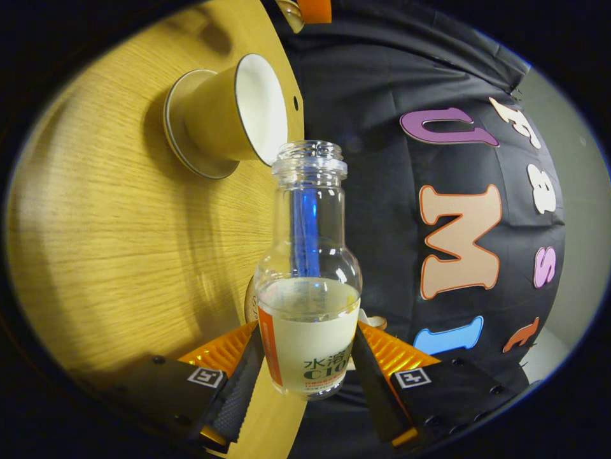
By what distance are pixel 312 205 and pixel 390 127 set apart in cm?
64.4

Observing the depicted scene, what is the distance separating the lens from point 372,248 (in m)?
0.55

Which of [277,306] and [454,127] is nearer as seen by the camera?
[277,306]

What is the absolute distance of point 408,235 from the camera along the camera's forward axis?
1.737ft

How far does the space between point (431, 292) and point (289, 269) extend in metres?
0.59

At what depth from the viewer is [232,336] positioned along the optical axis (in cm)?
10.5

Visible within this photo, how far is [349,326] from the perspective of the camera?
9.6 cm

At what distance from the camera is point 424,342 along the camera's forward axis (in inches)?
18.79

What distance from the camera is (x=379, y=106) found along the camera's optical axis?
55.7 centimetres

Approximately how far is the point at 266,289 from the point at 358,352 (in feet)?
0.24

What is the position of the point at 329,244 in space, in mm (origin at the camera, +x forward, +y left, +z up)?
(97, -12, -8)

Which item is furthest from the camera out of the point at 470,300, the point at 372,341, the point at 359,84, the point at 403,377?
the point at 359,84

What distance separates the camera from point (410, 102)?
1.733 ft

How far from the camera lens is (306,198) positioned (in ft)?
0.31

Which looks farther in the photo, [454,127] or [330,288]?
[454,127]

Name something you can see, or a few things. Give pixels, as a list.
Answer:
- teacup [228,121]
- water bottle [307,280]

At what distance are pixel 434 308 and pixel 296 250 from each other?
24.36 inches

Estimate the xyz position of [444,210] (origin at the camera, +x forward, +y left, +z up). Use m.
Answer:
(0.503, -0.415, 0.069)
